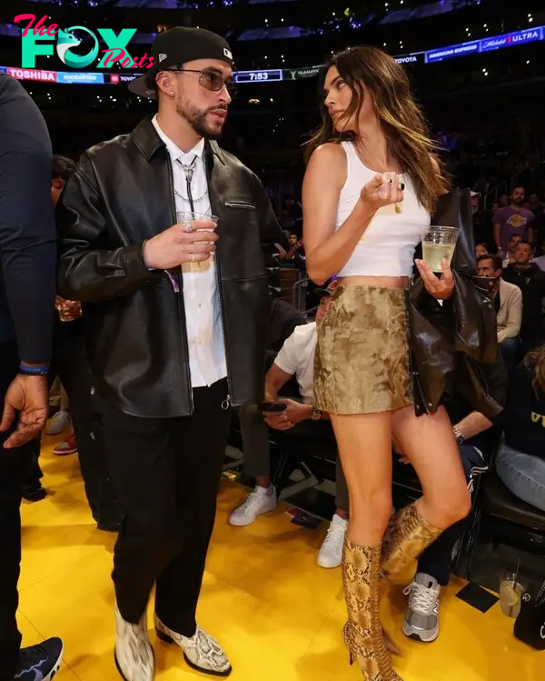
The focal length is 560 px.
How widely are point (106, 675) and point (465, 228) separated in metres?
1.96

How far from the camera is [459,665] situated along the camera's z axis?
6.76ft

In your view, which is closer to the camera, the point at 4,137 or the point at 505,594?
the point at 4,137

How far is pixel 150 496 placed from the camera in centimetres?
163

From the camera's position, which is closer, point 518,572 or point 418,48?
point 518,572

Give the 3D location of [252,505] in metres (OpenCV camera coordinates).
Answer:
(-0.11, 0.90, 3.09)

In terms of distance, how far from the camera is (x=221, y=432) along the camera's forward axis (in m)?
1.80

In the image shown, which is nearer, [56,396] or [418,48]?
[56,396]

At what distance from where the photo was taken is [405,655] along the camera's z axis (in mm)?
2115

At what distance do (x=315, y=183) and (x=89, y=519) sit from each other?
237 centimetres

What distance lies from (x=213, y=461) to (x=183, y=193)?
83 cm

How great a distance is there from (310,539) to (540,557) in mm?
1161

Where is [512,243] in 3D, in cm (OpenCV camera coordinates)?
(271, -110, 636)

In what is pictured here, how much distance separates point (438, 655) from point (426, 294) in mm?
1391

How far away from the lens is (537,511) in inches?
90.4

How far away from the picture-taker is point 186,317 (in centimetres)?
164

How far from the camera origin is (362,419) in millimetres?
1663

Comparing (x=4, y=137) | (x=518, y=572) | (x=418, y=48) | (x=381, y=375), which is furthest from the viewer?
(x=418, y=48)

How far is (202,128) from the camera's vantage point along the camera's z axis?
1635 mm

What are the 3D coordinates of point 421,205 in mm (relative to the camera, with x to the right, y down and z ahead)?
(450, -405, 1699)

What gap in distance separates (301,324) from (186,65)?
200 cm

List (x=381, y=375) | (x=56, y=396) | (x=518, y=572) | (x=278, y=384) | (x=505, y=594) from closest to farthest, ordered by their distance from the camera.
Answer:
(x=381, y=375), (x=505, y=594), (x=518, y=572), (x=278, y=384), (x=56, y=396)

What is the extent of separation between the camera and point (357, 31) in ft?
62.5
